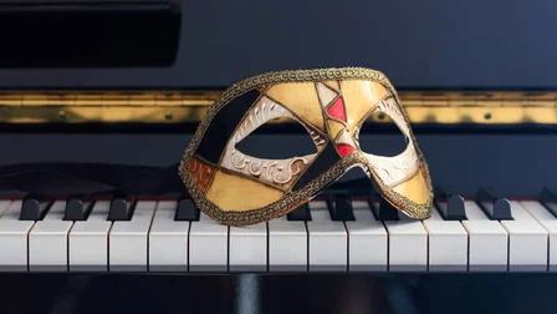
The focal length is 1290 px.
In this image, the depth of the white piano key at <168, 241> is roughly 75.8 cm.
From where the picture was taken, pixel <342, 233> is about 75.8 cm away.
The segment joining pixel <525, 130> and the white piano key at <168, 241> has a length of 26.6 cm.
